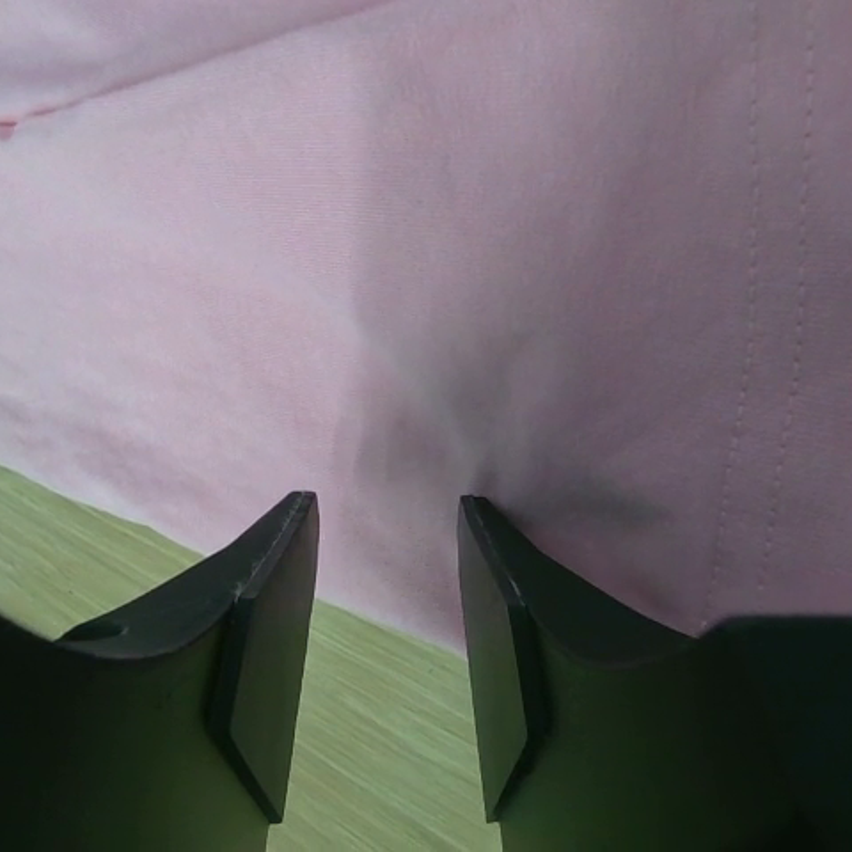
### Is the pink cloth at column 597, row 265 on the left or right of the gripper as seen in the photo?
right

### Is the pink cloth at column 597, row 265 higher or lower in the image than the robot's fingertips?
higher

